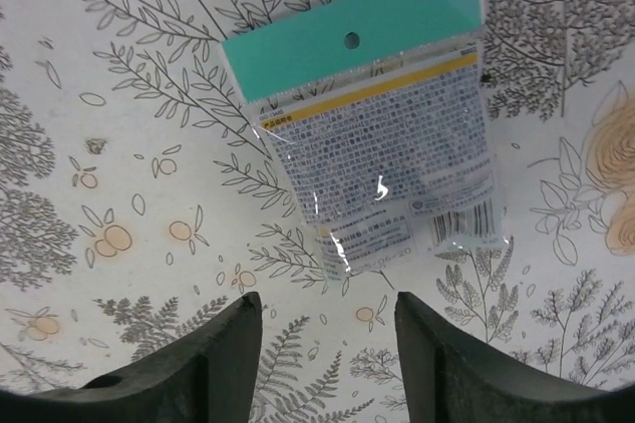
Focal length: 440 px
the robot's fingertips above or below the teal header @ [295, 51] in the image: below
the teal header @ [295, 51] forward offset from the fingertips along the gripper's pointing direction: 46 mm
